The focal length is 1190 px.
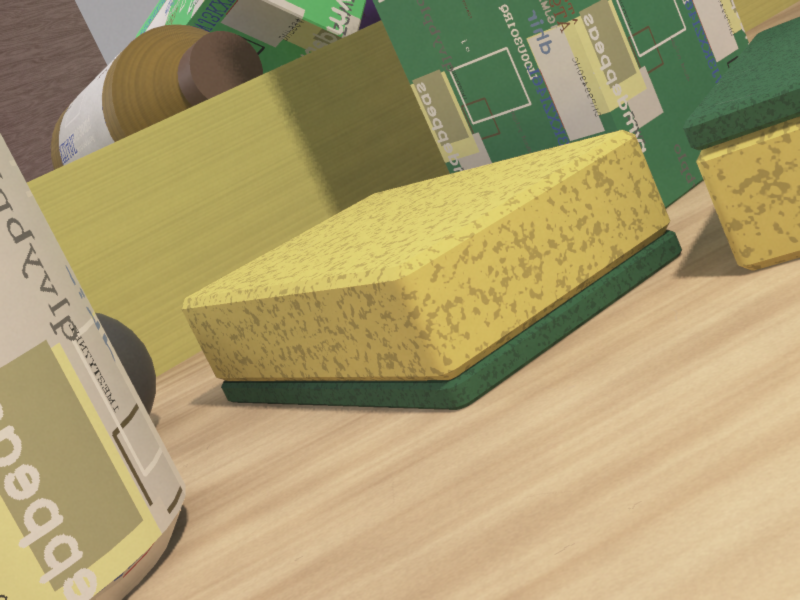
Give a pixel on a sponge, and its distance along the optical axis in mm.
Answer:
(438, 282), 225 mm

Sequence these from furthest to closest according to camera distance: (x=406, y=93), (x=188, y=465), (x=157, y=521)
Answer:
(x=406, y=93)
(x=188, y=465)
(x=157, y=521)

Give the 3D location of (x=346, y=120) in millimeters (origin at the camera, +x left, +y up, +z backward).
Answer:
(20, 67, -443)

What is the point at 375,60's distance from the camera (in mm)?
451

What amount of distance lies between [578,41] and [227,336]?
0.370 ft

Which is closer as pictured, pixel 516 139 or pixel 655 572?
pixel 655 572

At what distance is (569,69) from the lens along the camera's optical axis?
0.299m

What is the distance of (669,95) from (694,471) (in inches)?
6.75

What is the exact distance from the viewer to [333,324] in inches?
9.82

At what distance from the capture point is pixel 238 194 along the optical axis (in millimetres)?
418

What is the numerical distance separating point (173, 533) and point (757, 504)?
0.127 metres

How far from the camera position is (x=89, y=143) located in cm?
50.8

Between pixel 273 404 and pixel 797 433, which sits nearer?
pixel 797 433

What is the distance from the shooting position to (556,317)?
24.0 cm

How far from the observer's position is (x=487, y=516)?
17.8 centimetres

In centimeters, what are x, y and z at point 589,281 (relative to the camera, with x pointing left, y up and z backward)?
(-3.9, 0.4, -24.7)

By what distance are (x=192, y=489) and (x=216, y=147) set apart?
184 mm

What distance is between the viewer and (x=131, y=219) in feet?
1.300
